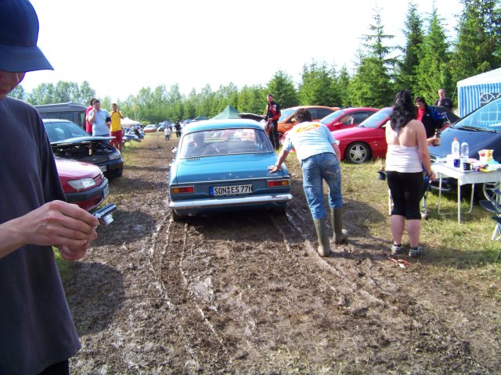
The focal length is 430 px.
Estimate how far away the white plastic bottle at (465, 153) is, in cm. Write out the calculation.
Endpoints: (464, 141), (465, 161)
Physical span: about 30.6 cm
Apparent span = sqrt((465 - 464)^2 + (161 - 141)^2) = 20 px
Distance from the camera = focal length * physical span / apparent span = 430 * 30.6 / 20 = 657.9 cm
